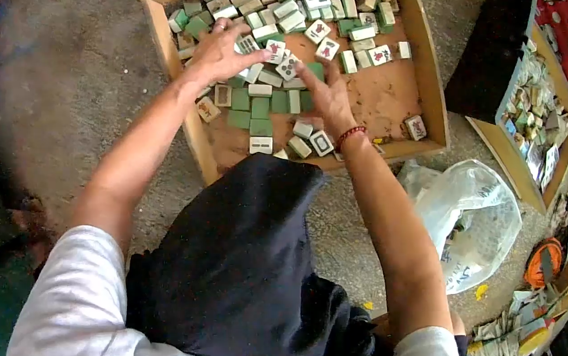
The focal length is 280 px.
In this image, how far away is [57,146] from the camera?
513mm

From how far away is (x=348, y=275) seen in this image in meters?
0.582

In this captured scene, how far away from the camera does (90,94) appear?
1.582ft

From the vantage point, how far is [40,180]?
1.771 ft

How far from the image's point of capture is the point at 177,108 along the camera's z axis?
31.6 cm

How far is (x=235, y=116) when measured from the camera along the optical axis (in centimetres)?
46.3

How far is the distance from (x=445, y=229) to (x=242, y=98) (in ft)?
1.267

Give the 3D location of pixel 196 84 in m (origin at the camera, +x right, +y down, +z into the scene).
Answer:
(-0.109, -0.124, 0.331)

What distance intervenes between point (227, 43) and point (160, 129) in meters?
0.162

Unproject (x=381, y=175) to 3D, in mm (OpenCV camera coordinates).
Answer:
(120, -4, 323)

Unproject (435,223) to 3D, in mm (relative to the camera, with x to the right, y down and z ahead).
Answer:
(235, 62, 372)

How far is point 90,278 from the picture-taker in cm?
15.2

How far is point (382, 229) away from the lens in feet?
0.987

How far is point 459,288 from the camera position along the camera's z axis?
418 millimetres
